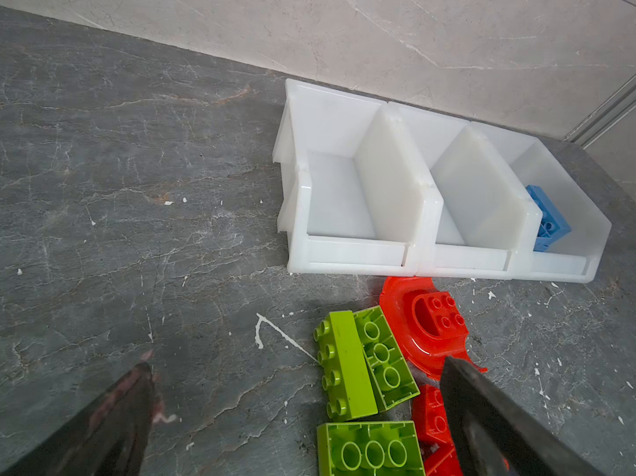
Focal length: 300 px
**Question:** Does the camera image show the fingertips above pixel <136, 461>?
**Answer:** yes

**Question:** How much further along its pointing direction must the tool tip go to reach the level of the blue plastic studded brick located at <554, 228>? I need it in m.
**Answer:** approximately 0.226 m

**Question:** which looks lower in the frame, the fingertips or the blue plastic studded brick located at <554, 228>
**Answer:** the fingertips

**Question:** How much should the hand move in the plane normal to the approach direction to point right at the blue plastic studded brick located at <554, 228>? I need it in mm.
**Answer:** right 286 mm, down 72 mm

